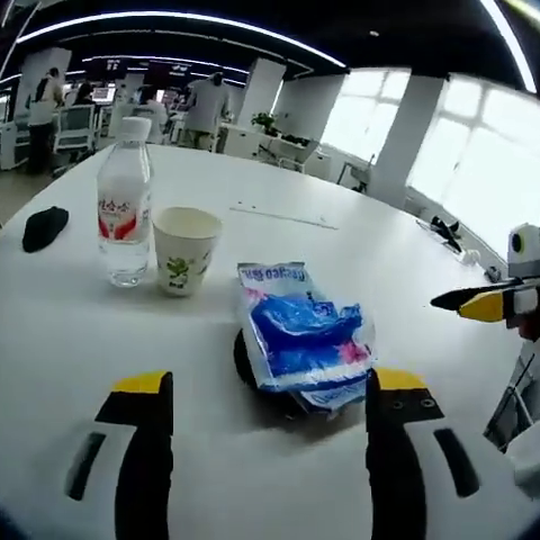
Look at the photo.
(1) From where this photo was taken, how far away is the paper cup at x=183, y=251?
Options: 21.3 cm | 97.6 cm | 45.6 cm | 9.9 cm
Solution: 21.3 cm
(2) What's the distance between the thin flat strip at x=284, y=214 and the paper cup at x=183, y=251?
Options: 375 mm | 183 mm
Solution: 375 mm
